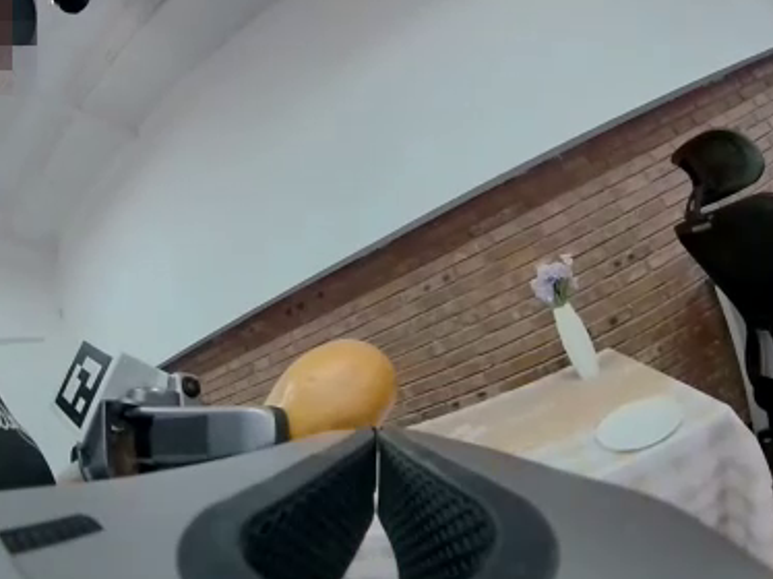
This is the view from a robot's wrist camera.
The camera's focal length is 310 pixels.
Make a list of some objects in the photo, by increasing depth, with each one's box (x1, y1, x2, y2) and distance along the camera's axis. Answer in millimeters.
white plate: [595, 395, 682, 453]; 410 mm
white vase: [552, 304, 599, 380]; 753 mm
purple flower: [529, 254, 577, 308]; 764 mm

